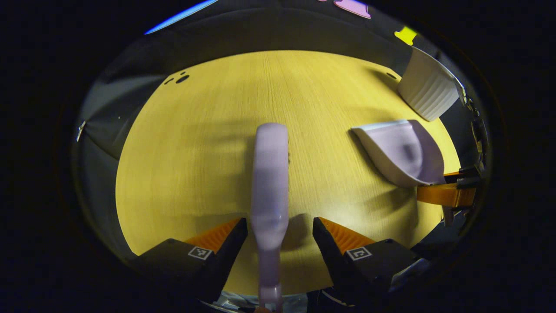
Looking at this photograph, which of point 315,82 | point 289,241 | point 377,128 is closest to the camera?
point 289,241

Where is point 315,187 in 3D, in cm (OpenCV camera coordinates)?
(4.7, 4.0, 16.6)

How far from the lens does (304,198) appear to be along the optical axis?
160 millimetres

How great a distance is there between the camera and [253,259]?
127 millimetres

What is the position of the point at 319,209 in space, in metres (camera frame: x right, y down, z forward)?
(0.051, 0.070, 0.153)

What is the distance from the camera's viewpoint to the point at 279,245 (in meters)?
0.101

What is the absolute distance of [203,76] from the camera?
1.000 ft

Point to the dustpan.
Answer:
[402,151]

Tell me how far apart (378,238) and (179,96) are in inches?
21.11

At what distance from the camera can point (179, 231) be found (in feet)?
0.452

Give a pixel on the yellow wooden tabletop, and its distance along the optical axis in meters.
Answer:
(195, 151), 0.193 meters

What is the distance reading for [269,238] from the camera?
100mm

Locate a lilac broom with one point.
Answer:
(270, 182)

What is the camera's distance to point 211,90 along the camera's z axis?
10.31 inches

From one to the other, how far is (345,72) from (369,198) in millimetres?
378

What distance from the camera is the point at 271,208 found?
0.110 metres

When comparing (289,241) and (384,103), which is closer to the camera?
(289,241)

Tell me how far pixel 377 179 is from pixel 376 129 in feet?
0.337

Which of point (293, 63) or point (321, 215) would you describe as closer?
point (321, 215)

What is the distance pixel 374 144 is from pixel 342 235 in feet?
0.492
